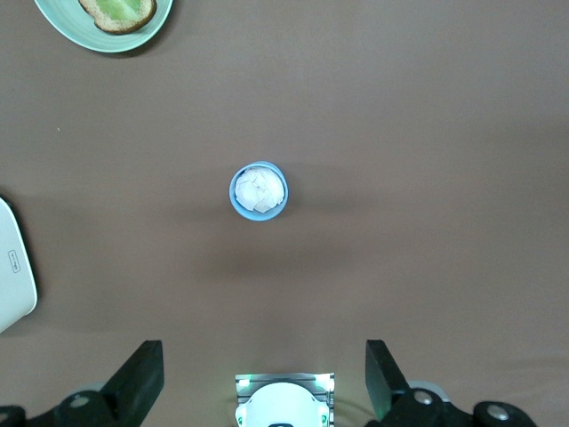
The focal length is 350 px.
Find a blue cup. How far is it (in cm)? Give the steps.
Position in the image: (253, 215)
Opposite edges: (233, 205), (285, 179)
Size in the image = sqrt((285 - 233)^2 + (205 - 179)^2) = 58 px
Real size ≈ 8.1 cm
Distance from the camera = focal length * real size / size in the image = 350 * 8.1 / 58 = 48.9 cm
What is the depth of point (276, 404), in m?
0.632
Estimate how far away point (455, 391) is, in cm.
69.2
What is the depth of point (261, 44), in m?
0.503
